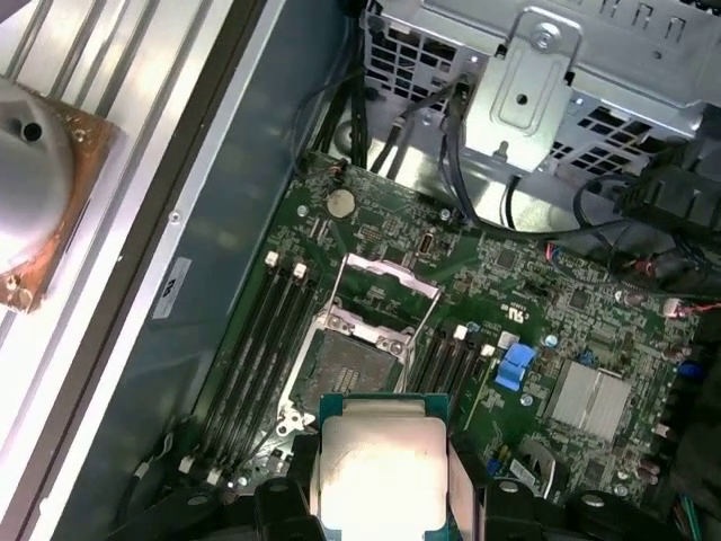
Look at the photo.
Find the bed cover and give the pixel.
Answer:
Not in frame
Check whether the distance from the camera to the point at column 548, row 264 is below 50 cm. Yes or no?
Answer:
Yes
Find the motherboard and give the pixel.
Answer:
column 541, row 304
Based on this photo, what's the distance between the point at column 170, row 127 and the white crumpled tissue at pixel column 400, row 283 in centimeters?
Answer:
Not found
